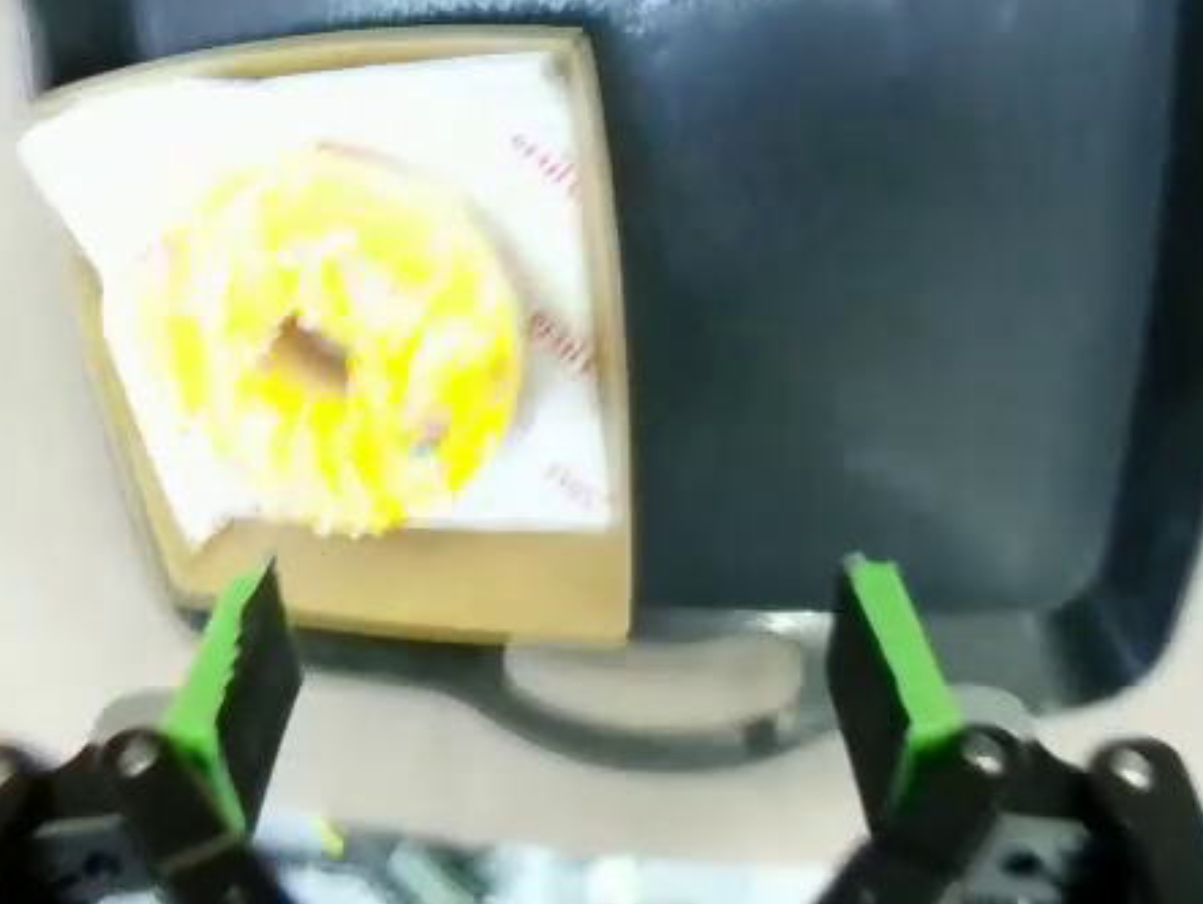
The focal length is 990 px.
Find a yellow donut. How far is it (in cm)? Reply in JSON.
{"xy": [330, 319], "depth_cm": 21.4}
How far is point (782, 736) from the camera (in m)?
0.249
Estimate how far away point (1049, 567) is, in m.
0.241
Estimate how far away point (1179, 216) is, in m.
0.196
